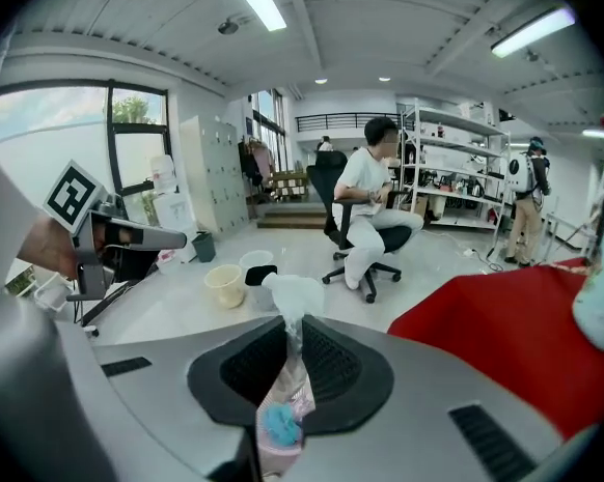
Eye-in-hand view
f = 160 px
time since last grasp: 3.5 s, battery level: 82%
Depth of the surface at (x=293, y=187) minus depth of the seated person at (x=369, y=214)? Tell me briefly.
2.22 m farther.

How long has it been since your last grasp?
3.5 s

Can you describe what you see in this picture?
A gripper holds a clear plastic item with something blue in it, in a bright white room with someone on an office chair, metal shelves, lockers and a red cloth at the right.

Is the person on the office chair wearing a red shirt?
No, a white one.

